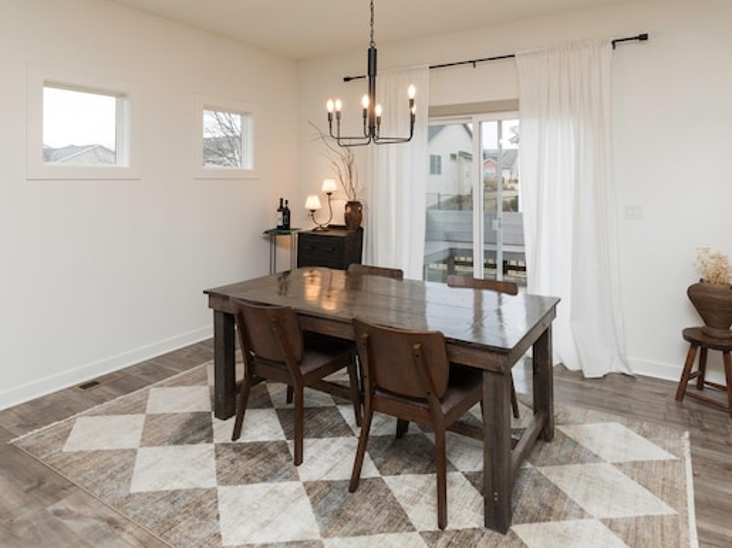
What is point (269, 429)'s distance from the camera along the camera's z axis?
9.64ft

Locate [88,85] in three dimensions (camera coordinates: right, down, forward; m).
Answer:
(-2.02, -1.37, 3.69)

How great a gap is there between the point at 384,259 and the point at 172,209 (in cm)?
199

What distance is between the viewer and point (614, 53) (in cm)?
367

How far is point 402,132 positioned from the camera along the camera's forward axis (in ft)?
15.5

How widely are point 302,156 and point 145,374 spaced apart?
112 inches

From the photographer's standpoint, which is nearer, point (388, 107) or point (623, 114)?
point (623, 114)

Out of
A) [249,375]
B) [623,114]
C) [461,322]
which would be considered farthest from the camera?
[623,114]

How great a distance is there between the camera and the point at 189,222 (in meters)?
4.54

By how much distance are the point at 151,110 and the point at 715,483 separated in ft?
14.9

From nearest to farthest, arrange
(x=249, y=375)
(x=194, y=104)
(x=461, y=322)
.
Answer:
(x=461, y=322) → (x=249, y=375) → (x=194, y=104)

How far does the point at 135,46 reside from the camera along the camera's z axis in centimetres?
398

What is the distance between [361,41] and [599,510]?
4304 millimetres

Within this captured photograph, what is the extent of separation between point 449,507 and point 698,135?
10.2 feet

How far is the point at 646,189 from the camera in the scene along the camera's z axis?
3.65 m

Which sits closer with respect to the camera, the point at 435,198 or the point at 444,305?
the point at 444,305

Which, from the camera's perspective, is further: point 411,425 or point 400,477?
point 411,425

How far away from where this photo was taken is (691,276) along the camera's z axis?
353 centimetres

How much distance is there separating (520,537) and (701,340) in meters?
1.99

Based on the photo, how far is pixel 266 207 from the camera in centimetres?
528

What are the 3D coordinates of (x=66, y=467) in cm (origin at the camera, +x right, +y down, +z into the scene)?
(-153, 99, 258)

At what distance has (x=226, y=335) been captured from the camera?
301 cm

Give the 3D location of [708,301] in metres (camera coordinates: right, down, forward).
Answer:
(2.22, 0.18, 3.11)
